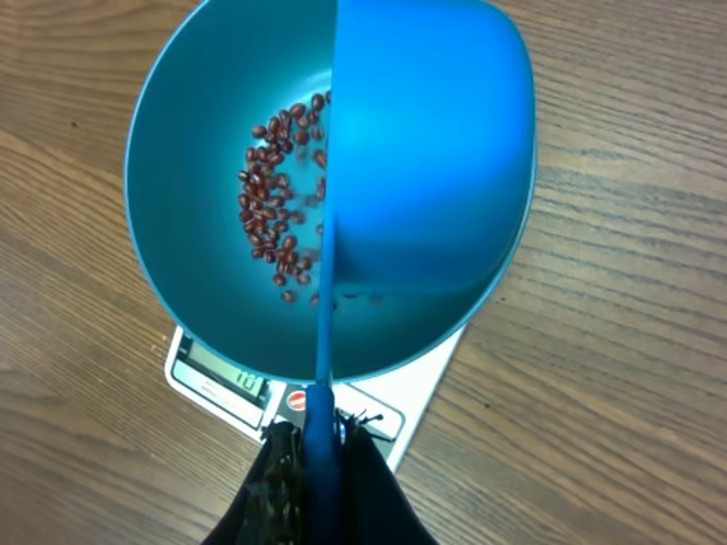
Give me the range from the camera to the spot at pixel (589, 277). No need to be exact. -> 26 centimeters
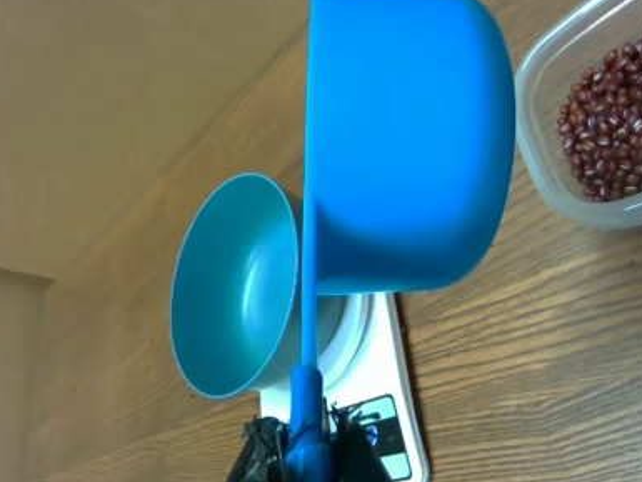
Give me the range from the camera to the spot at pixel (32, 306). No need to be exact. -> 102 centimeters
